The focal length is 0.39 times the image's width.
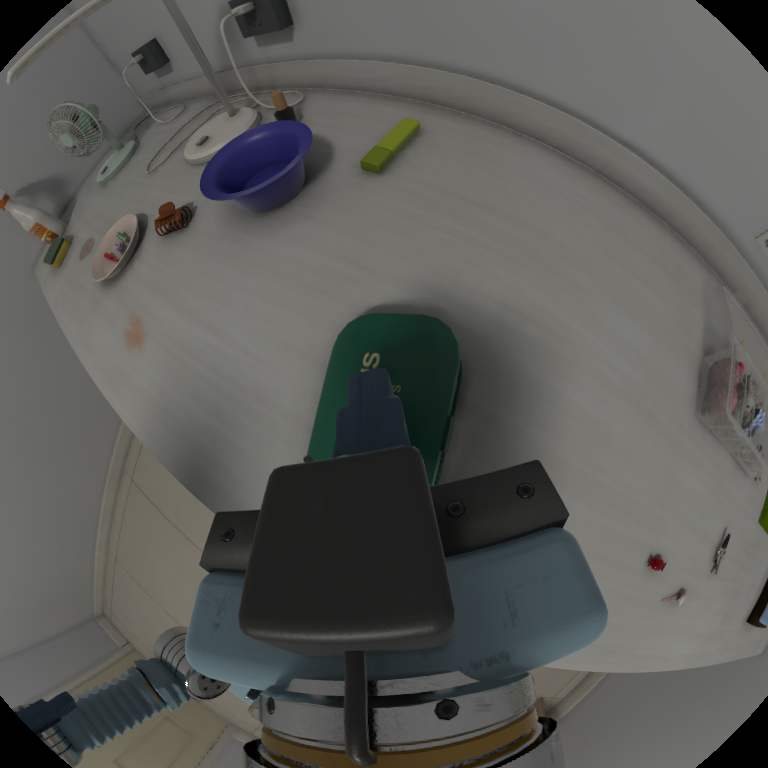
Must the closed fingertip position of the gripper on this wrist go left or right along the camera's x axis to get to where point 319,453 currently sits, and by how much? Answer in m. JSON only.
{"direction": "left", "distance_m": 0.041}

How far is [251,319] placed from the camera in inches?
10.41

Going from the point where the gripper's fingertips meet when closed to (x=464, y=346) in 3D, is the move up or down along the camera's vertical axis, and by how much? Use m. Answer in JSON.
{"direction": "up", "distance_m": 0.036}

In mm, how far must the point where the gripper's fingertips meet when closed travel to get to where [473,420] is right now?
114

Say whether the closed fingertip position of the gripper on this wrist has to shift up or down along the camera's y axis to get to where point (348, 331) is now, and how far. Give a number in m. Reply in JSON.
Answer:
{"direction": "up", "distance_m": 0.043}

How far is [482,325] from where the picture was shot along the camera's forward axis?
24.6 cm

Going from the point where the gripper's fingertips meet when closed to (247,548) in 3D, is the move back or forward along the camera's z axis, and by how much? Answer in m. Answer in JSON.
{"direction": "back", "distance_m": 0.095}

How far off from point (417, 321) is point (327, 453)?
11.0 centimetres

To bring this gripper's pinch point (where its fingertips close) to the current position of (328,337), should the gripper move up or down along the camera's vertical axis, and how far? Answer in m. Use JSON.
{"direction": "up", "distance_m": 0.045}

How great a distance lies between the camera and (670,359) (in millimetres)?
223

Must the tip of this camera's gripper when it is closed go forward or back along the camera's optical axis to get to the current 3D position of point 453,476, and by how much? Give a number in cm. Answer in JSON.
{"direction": "forward", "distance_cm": 7.3}

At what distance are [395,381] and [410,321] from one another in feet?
0.137

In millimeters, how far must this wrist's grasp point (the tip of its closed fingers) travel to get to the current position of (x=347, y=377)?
56

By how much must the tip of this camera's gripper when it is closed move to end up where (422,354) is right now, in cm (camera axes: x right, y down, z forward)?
(3.0, -2.3, 2.8)

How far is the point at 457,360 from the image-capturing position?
7.07 inches

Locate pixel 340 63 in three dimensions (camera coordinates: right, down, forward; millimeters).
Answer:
(-66, -488, 260)

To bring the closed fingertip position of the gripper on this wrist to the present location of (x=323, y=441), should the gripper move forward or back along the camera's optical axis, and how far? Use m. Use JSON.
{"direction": "forward", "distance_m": 0.050}

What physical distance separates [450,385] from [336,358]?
88 millimetres

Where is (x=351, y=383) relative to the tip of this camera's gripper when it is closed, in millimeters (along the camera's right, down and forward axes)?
(-10, -5, -16)

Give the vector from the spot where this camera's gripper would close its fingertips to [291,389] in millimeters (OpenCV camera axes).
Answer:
(-75, 0, 93)
